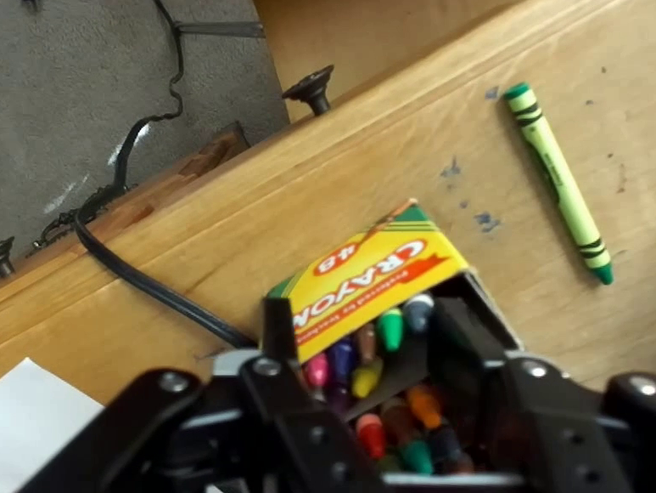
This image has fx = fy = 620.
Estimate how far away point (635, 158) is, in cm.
24.0
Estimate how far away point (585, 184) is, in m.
0.24
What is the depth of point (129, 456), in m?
0.10
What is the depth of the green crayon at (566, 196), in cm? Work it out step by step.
True size ≈ 9.0 cm
Edges: (514, 85), (608, 284)
Size in the image = √((608 - 514)² + (284 - 85)²) = 220 px
Depth = focal length · true size / size in the image = 620 · 9.0 / 220 = 25.4 cm
